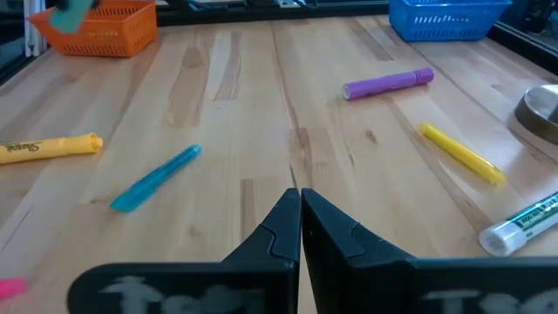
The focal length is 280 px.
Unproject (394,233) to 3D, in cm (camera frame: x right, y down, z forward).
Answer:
(8.3, 5.5, 20.0)

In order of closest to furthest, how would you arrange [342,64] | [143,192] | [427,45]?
[143,192] → [342,64] → [427,45]

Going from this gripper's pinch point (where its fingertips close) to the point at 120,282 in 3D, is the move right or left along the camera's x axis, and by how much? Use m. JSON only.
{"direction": "left", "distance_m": 0.030}

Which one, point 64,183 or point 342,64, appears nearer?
point 64,183

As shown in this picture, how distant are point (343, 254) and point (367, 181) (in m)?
0.19

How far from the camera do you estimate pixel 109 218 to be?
0.21 metres

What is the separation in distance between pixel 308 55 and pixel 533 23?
336.9cm

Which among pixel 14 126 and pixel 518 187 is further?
pixel 14 126

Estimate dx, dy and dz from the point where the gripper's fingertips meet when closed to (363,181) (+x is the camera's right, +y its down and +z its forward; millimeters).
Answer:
(61, 4, 128)

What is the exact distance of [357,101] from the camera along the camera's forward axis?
327mm

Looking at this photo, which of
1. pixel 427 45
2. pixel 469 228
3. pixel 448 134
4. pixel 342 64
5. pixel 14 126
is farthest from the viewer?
pixel 427 45

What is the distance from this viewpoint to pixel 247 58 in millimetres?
423

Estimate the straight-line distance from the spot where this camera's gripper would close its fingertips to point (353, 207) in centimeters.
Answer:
12.1

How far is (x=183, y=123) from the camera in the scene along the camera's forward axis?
30.4cm

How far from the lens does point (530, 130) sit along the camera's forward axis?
279 millimetres

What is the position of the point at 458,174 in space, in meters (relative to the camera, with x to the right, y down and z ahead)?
(0.155, 0.016, 0.241)

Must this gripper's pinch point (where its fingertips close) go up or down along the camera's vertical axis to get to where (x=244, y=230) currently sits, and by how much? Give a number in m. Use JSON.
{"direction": "down", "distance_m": 0.036}

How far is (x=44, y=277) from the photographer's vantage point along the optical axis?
18.2 centimetres

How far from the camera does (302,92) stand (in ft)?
1.13

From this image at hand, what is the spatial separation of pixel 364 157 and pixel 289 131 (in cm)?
7.8

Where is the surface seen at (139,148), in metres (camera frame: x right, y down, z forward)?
(-0.134, -0.006, 0.274)

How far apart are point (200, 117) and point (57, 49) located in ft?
1.01

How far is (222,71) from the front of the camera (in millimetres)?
392

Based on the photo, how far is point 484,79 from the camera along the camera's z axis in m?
0.36

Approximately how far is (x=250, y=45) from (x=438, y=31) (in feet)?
0.97

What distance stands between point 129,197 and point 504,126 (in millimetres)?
359

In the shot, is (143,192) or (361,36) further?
(361,36)
